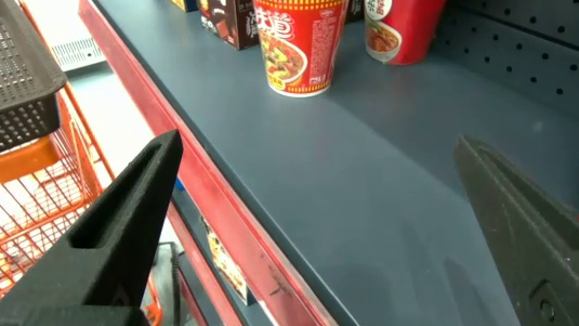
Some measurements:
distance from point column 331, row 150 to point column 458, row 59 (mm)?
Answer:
Around 210mm, point to point.
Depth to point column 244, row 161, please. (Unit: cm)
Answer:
Close to 30.5cm.
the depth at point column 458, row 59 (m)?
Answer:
Estimated at 0.400m.
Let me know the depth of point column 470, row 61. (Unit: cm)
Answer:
About 39.2cm.
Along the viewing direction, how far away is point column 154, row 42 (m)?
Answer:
The camera is 0.445m from point column 154, row 42.
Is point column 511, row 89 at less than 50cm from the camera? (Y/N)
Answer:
Y
